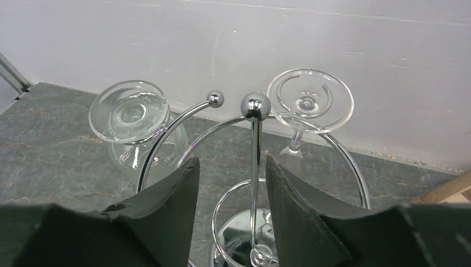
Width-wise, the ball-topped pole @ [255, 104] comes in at 0.014 m.
